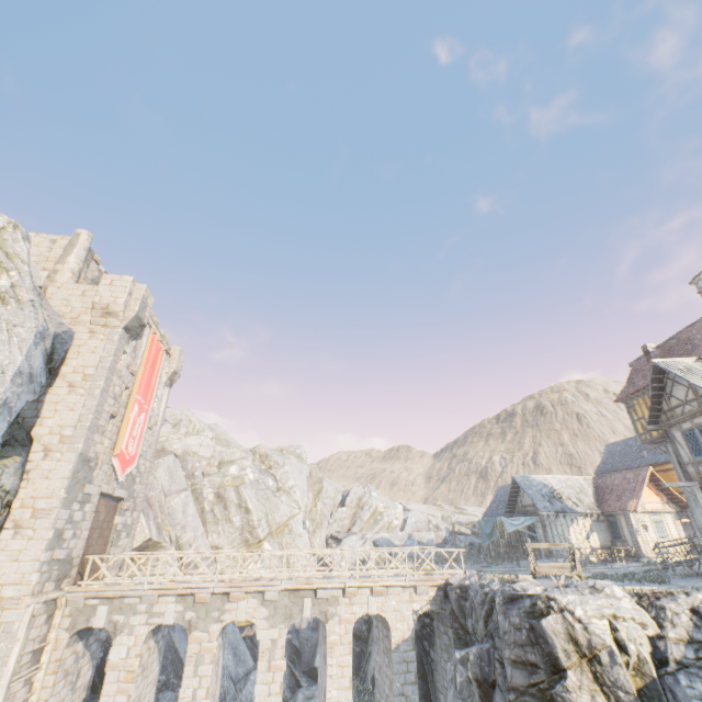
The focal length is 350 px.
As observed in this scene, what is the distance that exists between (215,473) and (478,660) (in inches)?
1077

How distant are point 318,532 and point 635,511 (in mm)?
26599

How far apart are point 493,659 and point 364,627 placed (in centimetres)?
1668

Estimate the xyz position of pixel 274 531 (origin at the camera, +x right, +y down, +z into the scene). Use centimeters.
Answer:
(-716, 1695, 3297)

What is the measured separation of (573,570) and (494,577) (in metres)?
4.19

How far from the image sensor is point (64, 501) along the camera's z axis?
14.7 metres

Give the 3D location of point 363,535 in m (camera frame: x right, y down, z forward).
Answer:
(1.26, 18.40, 34.94)

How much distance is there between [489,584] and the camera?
14453 millimetres

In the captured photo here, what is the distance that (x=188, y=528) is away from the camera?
27.5 m

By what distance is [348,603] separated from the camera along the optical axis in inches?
658

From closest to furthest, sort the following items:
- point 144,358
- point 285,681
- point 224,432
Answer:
1. point 144,358
2. point 285,681
3. point 224,432

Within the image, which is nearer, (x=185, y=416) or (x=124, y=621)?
(x=124, y=621)

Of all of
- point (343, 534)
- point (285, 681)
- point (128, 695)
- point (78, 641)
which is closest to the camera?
point (128, 695)

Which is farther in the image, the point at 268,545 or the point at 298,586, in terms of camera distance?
the point at 268,545

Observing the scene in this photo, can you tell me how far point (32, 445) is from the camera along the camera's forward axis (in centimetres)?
1535

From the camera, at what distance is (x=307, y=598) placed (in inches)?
650

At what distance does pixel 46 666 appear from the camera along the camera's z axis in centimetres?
1399

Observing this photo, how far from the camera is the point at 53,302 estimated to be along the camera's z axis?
60.9 ft

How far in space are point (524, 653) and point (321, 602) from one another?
356 inches

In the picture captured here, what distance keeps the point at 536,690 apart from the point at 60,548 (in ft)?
60.3

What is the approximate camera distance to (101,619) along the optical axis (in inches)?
589

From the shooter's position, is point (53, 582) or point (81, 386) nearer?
point (53, 582)

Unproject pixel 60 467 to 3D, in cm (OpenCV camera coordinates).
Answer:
(-1253, 505, 1516)
